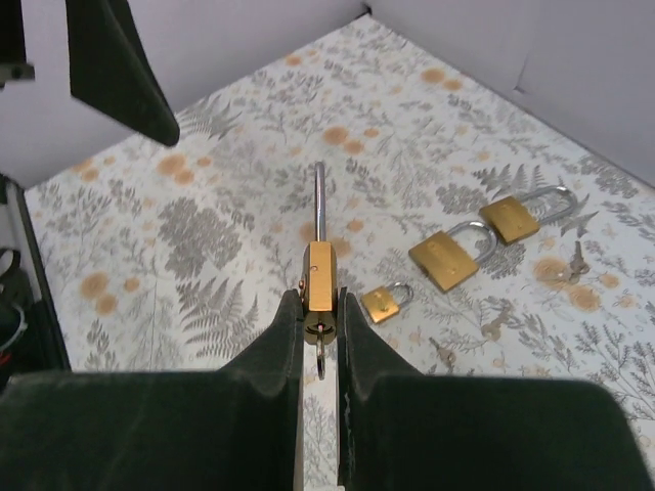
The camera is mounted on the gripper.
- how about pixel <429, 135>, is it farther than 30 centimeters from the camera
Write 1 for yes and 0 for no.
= 1
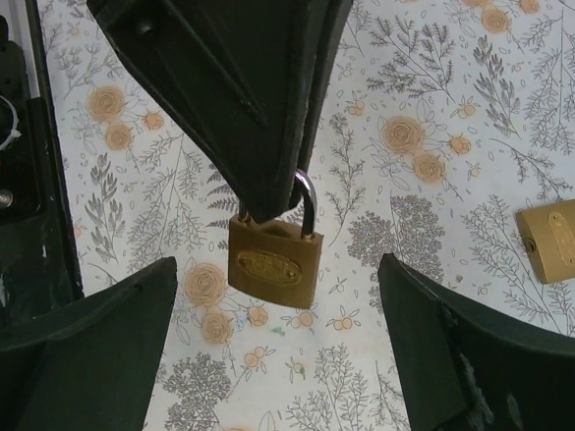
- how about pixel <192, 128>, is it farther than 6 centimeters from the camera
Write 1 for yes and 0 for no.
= 1
